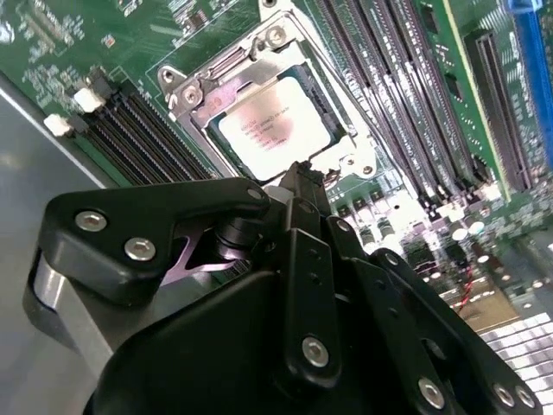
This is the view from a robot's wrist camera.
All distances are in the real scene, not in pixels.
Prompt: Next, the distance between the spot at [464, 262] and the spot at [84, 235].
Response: Around 201 mm, point to point.

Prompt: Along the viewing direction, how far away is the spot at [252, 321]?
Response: Somewhere near 74 mm.

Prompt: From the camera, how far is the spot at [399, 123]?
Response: 167 mm from the camera.

